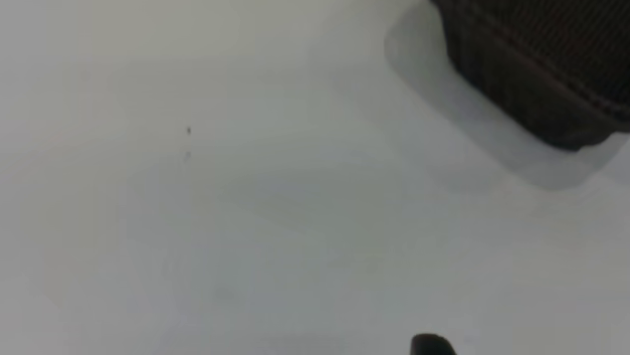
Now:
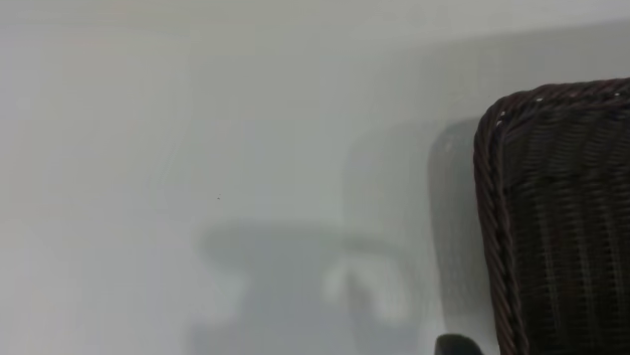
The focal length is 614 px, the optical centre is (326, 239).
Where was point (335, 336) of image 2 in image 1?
[420, 105]
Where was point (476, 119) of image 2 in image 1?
out of view
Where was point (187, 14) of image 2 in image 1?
out of view
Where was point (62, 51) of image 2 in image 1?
out of view
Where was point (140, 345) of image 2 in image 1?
[246, 99]
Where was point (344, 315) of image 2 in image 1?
[429, 89]
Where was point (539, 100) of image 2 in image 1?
out of view
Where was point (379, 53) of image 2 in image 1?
out of view
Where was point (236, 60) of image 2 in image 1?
out of view
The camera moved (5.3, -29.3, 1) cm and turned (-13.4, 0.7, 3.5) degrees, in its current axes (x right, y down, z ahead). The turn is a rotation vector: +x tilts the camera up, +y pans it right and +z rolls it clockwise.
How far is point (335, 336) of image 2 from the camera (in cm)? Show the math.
Match in image 1: (420, 105)
Lens distortion: small
Corrected for the turn = (420, 105) rotated by (13.4, -0.7, -3.5) degrees = (406, -62)
Parallax in y = -62 - 336 = -398 px
Pixels from centre = -62 - 239 = -301 px
Depth = (focal length * move down - pixels from centre * move ahead) / parallax = (614 * (-29.3) - (-301) * 1) / (-398) = (-17990.2 - (-301)) / (-398) = -17689.2 / (-398) = 44.4 cm
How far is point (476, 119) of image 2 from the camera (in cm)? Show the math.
Match in image 1: out of view, so can't triangulate
Estimated depth ≈ 46.3 cm
